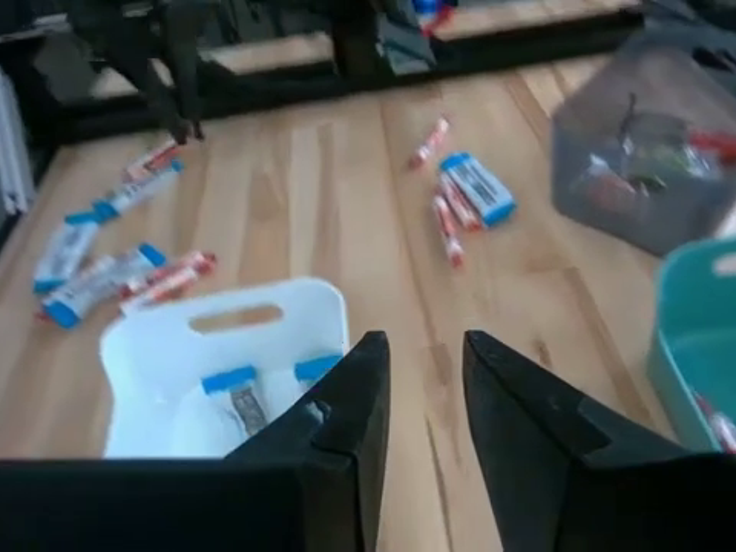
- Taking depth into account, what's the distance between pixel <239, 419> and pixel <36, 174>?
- 422 mm
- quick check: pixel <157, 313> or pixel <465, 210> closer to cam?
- pixel <157, 313>
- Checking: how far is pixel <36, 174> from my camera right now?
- 550 mm
